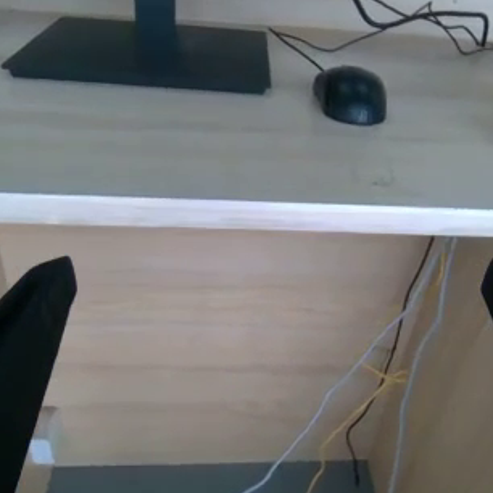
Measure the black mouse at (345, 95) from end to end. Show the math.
Actual span: about 5.5 cm
Opposite edges: (316, 95), (385, 95)
Span in pixels = 385 - 316 = 69 px
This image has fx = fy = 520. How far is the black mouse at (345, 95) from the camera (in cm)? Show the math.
Distance from the camera = focal length * actual span / span in pixels = 520 * 5.5 / 69 = 41.4 cm
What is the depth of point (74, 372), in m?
0.979
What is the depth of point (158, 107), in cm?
39.8
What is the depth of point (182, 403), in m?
1.053
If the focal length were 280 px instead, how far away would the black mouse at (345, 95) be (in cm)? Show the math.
Distance from the camera = focal length * actual span / span in pixels = 280 * 5.5 / 69 = 22.3 cm
